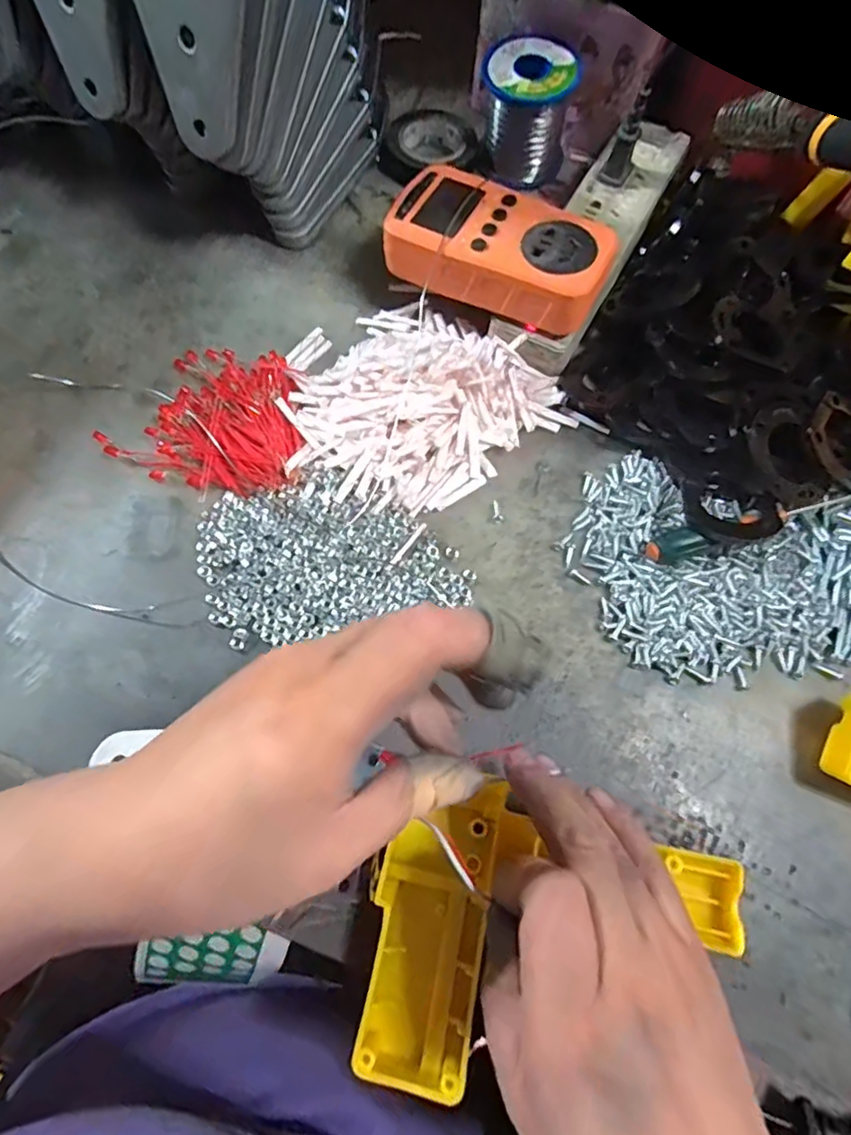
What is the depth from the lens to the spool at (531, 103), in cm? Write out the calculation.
Edge pixels: (531, 35), (531, 191)
Real size parallel to the image plane ~ 11.2 cm
Size in the image = 191 - 35 = 156 px
Focal length ~ 580 px
Distance from the camera = focal length * real size / size in the image = 580 * 11.2 / 156 = 41.6 cm
